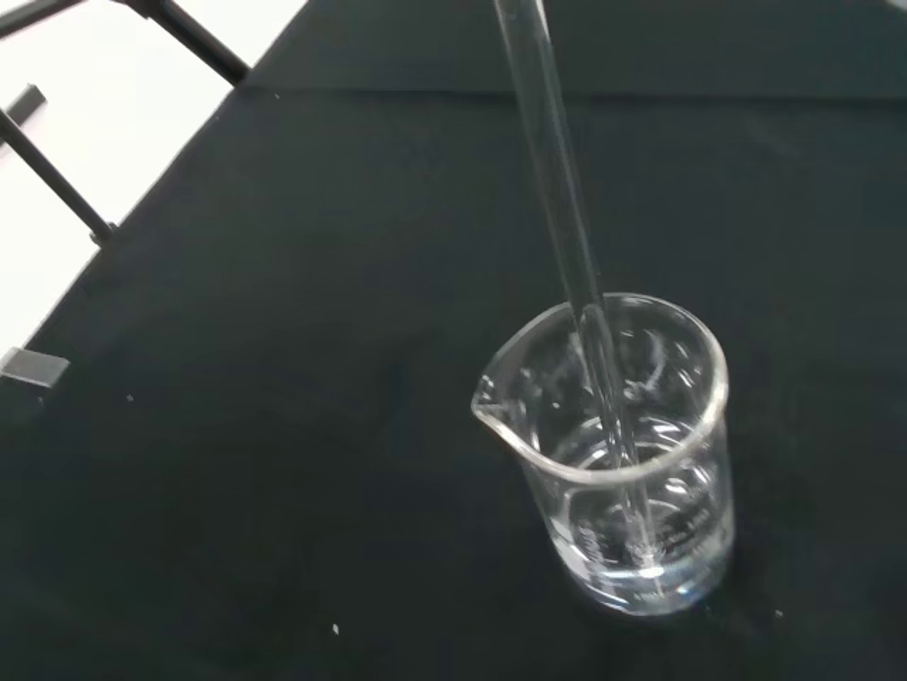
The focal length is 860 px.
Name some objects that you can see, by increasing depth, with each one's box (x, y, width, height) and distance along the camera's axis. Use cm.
clear glass beaker: [472, 294, 262, 322]; 25.8 cm
gray tape piece: [0, 348, 69, 39]; 48.2 cm

